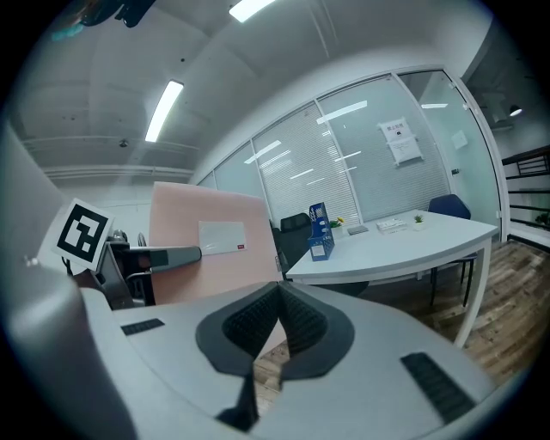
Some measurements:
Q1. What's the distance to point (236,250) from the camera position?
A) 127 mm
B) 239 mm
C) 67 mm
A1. B

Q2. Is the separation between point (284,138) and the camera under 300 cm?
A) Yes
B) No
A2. A

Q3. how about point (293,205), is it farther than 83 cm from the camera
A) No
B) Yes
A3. B

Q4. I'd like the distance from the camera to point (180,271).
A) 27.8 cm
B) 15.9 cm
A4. B

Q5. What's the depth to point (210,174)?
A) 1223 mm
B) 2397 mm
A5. B

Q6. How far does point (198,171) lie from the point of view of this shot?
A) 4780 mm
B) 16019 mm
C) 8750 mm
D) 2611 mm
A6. D

